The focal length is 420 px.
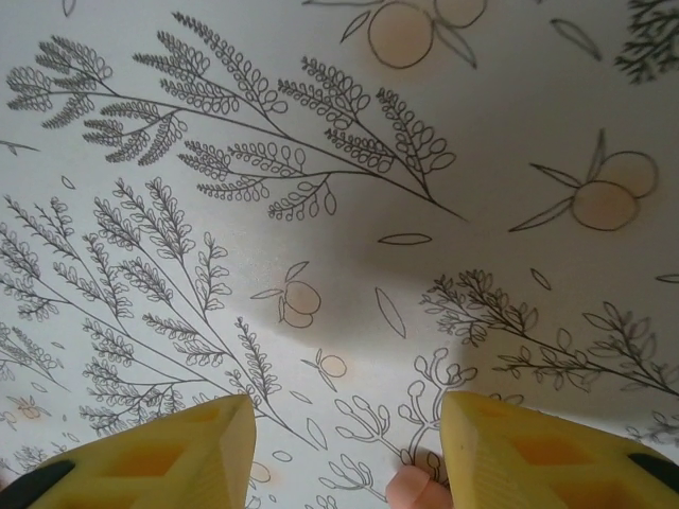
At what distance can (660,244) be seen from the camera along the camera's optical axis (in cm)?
7.5

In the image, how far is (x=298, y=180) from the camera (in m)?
0.09

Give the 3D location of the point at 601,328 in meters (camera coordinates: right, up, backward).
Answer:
(0.053, -0.015, -0.084)

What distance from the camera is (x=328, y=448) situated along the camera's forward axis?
11.9 centimetres

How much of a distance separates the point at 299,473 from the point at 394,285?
2.91 inches

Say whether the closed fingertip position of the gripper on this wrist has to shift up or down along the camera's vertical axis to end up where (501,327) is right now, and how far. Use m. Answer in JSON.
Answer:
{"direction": "up", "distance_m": 0.020}

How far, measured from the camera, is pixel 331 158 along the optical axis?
0.09 meters

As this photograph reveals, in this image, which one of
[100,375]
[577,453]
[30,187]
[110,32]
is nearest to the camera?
[577,453]

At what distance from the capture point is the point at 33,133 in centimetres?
10.4

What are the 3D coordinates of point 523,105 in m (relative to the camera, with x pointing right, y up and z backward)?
(0.032, 0.026, -0.072)

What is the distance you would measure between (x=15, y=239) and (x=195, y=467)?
0.10 metres

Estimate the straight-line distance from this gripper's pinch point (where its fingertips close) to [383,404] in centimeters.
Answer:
1.7

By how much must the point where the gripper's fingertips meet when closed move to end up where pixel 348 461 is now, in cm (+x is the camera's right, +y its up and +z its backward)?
(0.1, -2.4, -2.6)

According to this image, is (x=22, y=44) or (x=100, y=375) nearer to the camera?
(x=22, y=44)

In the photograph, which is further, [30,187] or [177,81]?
[30,187]

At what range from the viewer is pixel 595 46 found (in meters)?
0.07

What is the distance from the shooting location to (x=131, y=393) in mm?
135

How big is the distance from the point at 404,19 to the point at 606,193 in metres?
0.05

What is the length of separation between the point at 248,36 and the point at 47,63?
0.05 meters

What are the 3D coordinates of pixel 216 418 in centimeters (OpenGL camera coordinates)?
(-2.4, -3.1, -7.8)

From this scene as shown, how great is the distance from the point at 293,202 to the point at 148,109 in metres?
0.04

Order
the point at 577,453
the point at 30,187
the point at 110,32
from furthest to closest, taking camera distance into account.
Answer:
the point at 30,187 → the point at 110,32 → the point at 577,453

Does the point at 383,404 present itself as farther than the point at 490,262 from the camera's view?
Yes

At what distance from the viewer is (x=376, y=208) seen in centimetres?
8.7

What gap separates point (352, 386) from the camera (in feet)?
0.35

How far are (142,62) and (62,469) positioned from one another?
3.10 inches

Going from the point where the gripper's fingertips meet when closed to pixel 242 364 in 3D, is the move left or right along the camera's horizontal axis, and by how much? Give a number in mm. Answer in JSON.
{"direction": "left", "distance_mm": 29}
